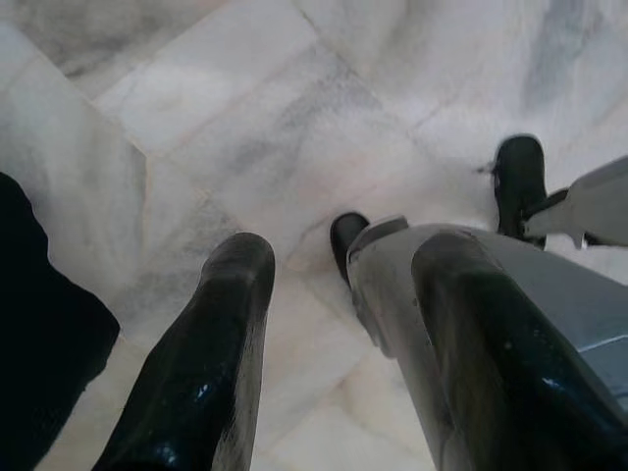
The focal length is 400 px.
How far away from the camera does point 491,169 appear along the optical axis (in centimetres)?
59.3

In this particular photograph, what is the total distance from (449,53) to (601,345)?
54.0 cm

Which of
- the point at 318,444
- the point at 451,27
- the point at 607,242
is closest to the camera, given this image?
the point at 607,242

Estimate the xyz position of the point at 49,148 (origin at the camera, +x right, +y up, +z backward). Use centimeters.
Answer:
(-39.3, 12.6, -58.4)

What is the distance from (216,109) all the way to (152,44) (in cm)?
12.4

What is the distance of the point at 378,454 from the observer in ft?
2.123

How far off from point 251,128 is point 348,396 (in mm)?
437

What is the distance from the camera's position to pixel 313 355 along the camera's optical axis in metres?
0.618

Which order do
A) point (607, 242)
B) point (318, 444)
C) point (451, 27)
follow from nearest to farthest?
point (607, 242) < point (451, 27) < point (318, 444)

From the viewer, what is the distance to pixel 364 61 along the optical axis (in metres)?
0.567

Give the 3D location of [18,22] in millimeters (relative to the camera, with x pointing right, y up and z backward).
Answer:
(-418, 297, -558)

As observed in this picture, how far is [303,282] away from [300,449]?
0.279 metres

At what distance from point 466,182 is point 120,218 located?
1.704ft

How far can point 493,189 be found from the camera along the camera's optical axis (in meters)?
0.597

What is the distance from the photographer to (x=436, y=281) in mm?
87

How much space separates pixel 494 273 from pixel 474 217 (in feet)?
1.852

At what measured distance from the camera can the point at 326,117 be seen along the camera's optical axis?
0.577 metres

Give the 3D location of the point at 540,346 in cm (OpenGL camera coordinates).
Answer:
(3.4, -1.7, -6.2)

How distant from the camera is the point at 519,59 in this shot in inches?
22.60

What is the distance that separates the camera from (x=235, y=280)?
0.251 ft

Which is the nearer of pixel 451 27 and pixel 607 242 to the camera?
pixel 607 242

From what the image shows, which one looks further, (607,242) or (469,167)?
(469,167)

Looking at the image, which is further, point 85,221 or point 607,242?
point 85,221
